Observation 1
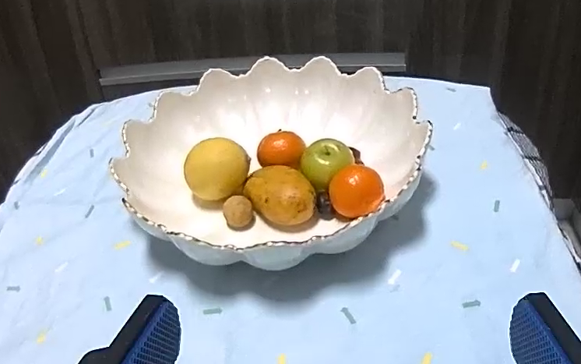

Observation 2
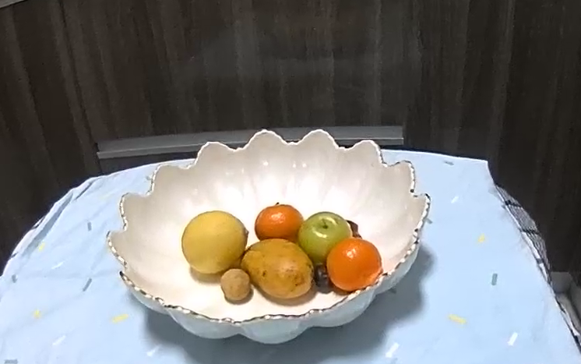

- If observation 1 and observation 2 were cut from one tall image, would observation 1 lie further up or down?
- down
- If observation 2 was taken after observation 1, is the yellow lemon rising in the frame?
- no
